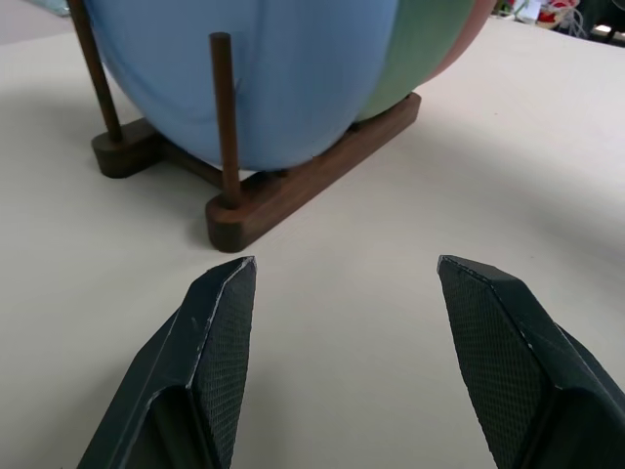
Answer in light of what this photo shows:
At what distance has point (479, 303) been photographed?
0.256 feet

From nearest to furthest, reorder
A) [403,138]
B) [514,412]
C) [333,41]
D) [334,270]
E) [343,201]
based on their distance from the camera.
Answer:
1. [514,412]
2. [333,41]
3. [334,270]
4. [343,201]
5. [403,138]

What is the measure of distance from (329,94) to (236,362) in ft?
0.352

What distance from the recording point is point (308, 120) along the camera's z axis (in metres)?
0.156

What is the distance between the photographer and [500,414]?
7.1 centimetres

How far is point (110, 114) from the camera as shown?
209mm

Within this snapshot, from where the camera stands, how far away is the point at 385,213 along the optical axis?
21.9 centimetres

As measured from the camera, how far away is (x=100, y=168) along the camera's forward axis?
219 millimetres

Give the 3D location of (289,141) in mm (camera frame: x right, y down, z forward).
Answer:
(-10, -41, 166)

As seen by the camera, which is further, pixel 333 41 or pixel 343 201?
pixel 343 201

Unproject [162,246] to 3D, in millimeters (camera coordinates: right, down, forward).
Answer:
(-70, 4, 180)

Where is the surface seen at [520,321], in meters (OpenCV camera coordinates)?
(0.036, 0.015, 0.066)

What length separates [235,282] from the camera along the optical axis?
83 mm

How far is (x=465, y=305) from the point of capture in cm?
8.6

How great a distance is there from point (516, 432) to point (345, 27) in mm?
124

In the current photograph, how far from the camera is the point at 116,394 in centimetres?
5.9

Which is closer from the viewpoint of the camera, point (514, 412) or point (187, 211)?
point (514, 412)

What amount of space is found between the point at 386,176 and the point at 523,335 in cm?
19.3

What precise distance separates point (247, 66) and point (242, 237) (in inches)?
2.99

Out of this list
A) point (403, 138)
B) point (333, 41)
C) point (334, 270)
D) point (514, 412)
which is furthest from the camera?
point (403, 138)

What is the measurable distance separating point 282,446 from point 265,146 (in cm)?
11.6

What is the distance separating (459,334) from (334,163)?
0.158 meters

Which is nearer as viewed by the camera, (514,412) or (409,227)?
(514,412)
